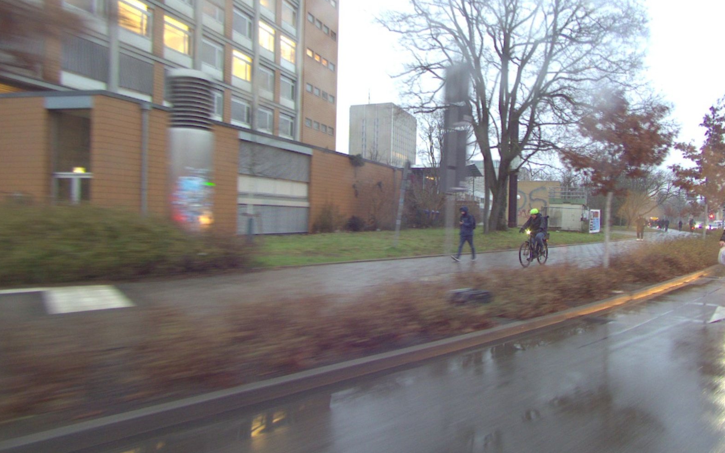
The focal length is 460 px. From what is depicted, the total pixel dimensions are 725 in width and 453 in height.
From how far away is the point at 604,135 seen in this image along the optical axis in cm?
1010

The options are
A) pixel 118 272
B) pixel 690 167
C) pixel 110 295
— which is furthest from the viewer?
pixel 690 167

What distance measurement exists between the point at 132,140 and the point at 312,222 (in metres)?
11.5

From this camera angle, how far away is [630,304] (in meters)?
9.41

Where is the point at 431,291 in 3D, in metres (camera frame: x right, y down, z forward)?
(1.10, 1.00, 7.25)

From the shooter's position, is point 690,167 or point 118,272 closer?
point 118,272

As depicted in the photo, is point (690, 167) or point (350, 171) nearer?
point (690, 167)

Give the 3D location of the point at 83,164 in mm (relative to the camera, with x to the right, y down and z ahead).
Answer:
(-10470, -2259, 17586)

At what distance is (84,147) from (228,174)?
5.43 m

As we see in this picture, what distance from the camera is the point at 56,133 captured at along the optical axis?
1664 centimetres

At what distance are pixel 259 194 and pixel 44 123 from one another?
29.4 ft

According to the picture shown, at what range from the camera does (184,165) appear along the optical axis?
32.9ft

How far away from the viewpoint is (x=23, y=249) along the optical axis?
805 cm

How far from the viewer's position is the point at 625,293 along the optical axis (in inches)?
351

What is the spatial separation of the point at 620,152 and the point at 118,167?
15462 mm

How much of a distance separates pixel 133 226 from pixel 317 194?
17436mm

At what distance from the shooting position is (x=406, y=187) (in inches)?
592

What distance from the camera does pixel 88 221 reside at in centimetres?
902

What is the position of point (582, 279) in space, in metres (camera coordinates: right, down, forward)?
(4.31, 1.00, 8.75)

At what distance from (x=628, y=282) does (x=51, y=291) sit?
37.4 ft

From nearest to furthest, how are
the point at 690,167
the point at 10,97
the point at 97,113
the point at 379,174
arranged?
the point at 97,113, the point at 10,97, the point at 690,167, the point at 379,174

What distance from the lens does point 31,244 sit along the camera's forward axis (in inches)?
325

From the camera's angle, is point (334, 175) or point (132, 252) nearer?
point (132, 252)
